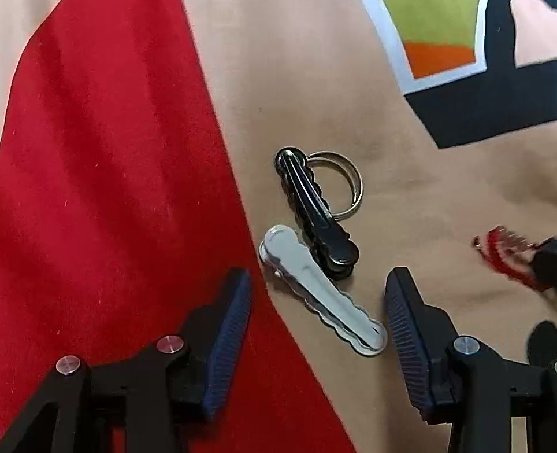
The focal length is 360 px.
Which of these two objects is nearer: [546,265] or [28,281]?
[28,281]

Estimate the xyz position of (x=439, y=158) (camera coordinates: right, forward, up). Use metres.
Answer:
(0.081, 0.164, 0.034)

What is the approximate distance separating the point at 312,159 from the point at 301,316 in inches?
2.61

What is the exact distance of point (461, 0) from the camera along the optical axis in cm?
17.5

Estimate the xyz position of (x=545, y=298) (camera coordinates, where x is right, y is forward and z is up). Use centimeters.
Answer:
(12.1, 12.8, -3.8)

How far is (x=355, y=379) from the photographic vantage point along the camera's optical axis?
0.357ft

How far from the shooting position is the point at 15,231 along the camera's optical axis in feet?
0.288

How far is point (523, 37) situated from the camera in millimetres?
189

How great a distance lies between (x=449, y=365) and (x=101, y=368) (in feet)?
0.283

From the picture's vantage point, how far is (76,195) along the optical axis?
0.330ft

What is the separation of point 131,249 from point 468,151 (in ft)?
0.567

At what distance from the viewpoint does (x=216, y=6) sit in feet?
0.476

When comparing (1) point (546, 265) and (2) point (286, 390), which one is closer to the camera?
(2) point (286, 390)

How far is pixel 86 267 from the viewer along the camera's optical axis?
9.4cm

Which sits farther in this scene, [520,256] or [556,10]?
[556,10]

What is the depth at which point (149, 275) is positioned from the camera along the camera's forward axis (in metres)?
0.102

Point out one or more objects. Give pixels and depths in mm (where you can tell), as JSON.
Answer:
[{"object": "black hair clip", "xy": [314, 213], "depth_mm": 133}, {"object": "blanket", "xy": [129, 119], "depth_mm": 117}, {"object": "silver hair clip", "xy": [323, 298], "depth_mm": 117}, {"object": "metal ring", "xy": [341, 181]}]

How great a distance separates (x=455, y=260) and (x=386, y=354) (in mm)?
53
